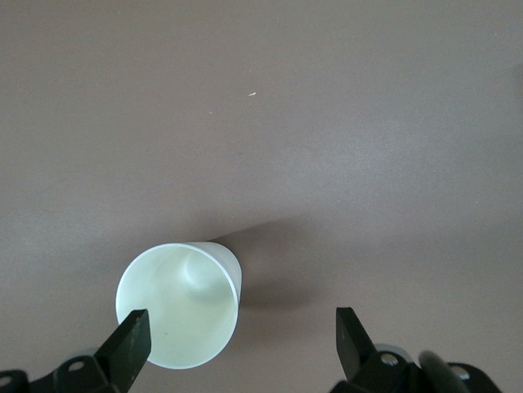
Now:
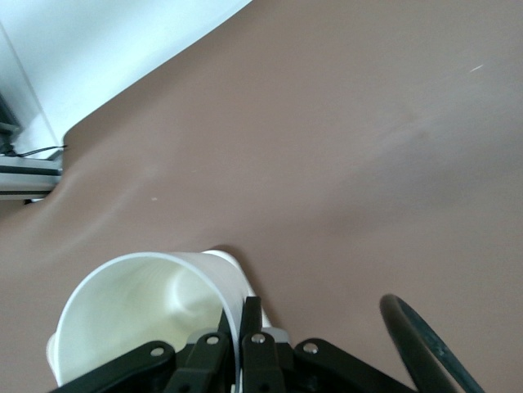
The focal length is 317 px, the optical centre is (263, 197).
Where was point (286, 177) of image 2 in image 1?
[24, 152]
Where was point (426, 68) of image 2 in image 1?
[209, 75]
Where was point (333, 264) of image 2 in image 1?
[48, 271]
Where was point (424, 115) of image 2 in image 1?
[191, 128]
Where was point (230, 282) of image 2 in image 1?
moved
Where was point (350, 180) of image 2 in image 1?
[92, 178]
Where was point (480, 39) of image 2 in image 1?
[272, 63]
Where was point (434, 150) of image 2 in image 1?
[190, 172]
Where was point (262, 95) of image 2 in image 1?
[25, 44]
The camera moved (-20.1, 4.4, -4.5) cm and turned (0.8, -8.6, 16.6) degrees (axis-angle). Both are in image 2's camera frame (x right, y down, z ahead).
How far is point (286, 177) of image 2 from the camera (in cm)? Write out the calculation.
Match in image 1: (24, 152)
Lens distortion: small
Corrected for the turn = (24, 152) rotated by (-0.8, 8.6, -16.6) degrees = (89, 218)
Shift in x = 89 - 286 = -197 px
Pixels from centre = 89 - 263 = -174 px
Depth = (focal length × move right - pixels from centre × move ahead) / shift = (317 × (-20.1) - (-174) × (-4.5)) / (-197) = (-6371.7 - 783) / (-197) = -7154.7 / (-197) = 36.3 cm
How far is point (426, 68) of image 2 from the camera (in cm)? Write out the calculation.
Match in image 1: (209, 75)
Lens distortion: small
Corrected for the turn = (209, 75) rotated by (-0.8, 8.6, -16.6) degrees = (226, 96)
Shift in x = 226 - 426 = -200 px
Pixels from centre = 226 - 263 = -37 px
Depth = (focal length × move right - pixels from centre × move ahead) / shift = (317 × (-20.1) - (-37) × (-4.5)) / (-200) = (-6371.7 - 166.5) / (-200) = -6538.2 / (-200) = 32.7 cm
